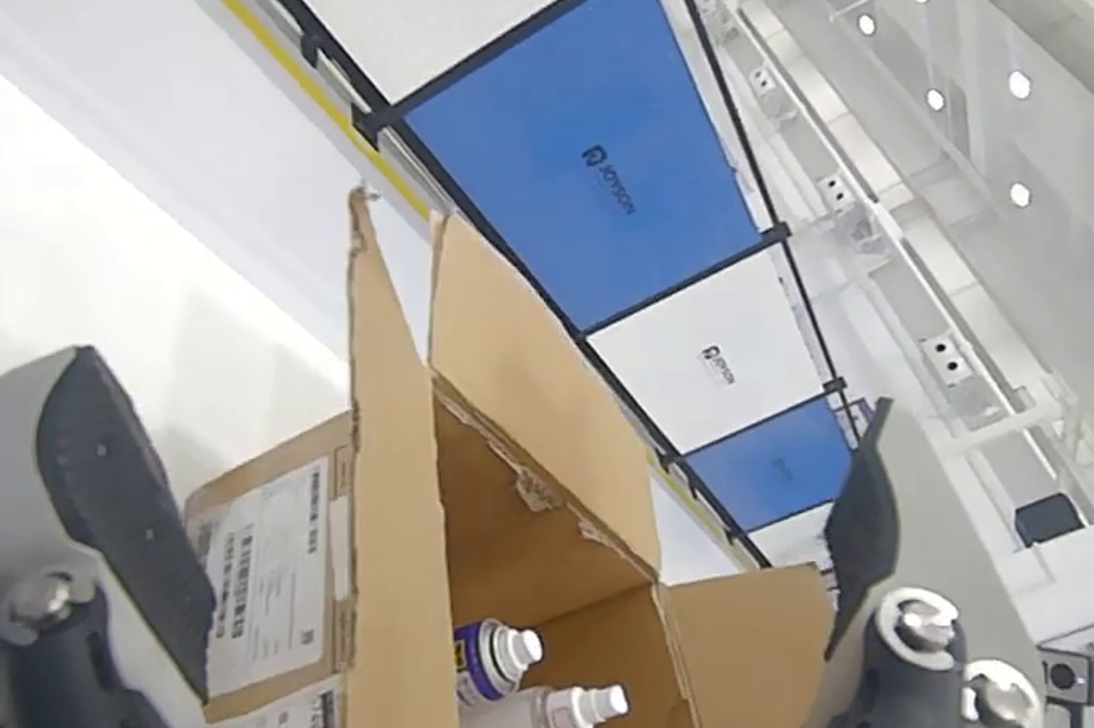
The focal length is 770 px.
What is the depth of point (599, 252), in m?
3.262
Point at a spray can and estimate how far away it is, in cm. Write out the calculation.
Location: (490, 653)
Edge pixels: (497, 619), (501, 697)
Size in pixels = √((501 − 497)² + (697 − 619)²) = 78 px
True size ≈ 4.2 cm
Depth = focal length × true size / size in pixels = 770 × 4.2 / 78 = 41.5 cm
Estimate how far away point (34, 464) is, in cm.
8.3
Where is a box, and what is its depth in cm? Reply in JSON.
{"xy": [483, 477], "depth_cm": 43.6}
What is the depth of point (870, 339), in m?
6.253
